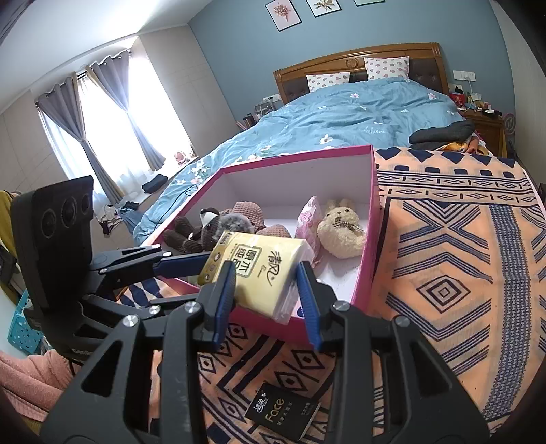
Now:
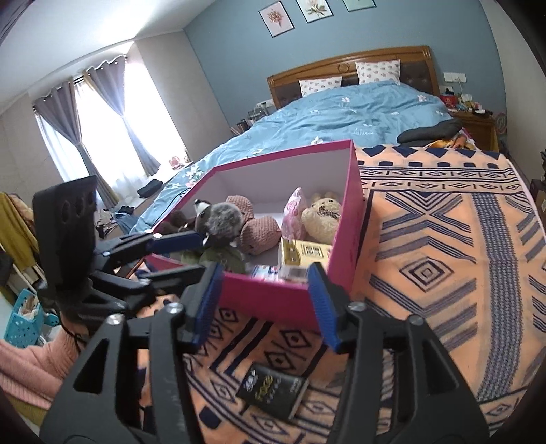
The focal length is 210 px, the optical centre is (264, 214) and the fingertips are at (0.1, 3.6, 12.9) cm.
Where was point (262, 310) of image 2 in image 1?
[273, 328]
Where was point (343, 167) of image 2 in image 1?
[362, 175]
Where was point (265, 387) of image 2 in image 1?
[276, 409]
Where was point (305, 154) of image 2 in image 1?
[320, 158]
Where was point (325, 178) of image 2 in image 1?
[341, 185]
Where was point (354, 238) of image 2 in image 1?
[371, 252]
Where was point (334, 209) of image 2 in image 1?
[351, 220]
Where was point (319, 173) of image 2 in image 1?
[334, 179]
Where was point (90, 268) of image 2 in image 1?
[82, 289]
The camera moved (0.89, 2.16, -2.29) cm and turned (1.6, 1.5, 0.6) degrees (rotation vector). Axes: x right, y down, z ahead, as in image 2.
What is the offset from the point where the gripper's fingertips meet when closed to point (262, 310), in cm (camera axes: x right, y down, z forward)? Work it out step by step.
In image 1: (273, 328)
Lens distortion: too large to triangulate
Depth: about 20.3 cm
Right of the camera: about -0.2 cm
Down from the camera: about 10.0 cm
From the fingertips = (right, down, depth) - fingertips = (-0.2, 10.0, 20.3) - (0.1, 3.6, 12.9) = (-0.3, 6.4, 7.4) cm
Would the fingertips close on that exact spot? no
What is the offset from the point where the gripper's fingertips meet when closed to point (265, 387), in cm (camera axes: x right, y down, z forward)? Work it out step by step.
In image 1: (276, 409)
Lens distortion: too large to triangulate
Depth: about 15.1 cm
Right of the camera: about 0.1 cm
Down from the camera: about 16.6 cm
From the fingertips = (right, down, depth) - fingertips = (0.1, 16.6, 15.1) - (0.1, 3.6, 12.9) = (0.0, 13.0, 2.2) cm
Would the fingertips close on that exact spot? no
